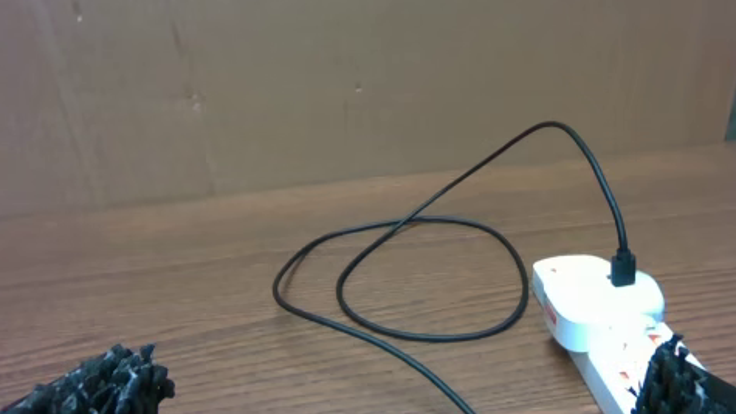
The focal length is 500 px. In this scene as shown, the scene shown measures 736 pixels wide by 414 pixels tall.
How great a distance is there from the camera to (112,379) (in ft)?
0.277

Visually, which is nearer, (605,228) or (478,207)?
(605,228)

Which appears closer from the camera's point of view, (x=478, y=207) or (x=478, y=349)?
(x=478, y=349)

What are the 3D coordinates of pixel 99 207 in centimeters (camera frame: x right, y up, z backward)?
(-33.6, 0.0, -65.2)

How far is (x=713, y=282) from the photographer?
1.256 feet

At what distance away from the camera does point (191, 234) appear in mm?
554

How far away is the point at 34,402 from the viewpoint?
0.073 meters

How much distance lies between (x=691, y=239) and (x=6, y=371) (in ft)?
1.876

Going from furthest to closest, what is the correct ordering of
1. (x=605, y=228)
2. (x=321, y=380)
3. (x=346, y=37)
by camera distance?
1. (x=346, y=37)
2. (x=605, y=228)
3. (x=321, y=380)

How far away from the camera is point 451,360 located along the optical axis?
1.134ft

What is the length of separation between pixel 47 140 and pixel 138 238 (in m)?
0.182

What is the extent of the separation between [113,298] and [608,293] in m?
0.406

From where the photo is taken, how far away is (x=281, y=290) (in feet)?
1.456

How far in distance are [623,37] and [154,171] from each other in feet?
1.938

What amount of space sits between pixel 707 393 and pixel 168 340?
0.394 metres

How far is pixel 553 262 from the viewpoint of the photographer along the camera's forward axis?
0.390 meters

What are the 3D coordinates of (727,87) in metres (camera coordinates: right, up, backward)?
(0.455, 0.151, -0.599)

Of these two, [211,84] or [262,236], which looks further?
[211,84]

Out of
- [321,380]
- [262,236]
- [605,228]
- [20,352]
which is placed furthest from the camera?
[262,236]

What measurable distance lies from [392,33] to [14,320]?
0.458m

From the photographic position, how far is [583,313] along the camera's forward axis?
0.982 ft

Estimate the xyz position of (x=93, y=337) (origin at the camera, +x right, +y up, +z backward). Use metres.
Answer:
(-0.218, -0.104, -0.417)

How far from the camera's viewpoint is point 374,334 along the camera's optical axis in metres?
0.381
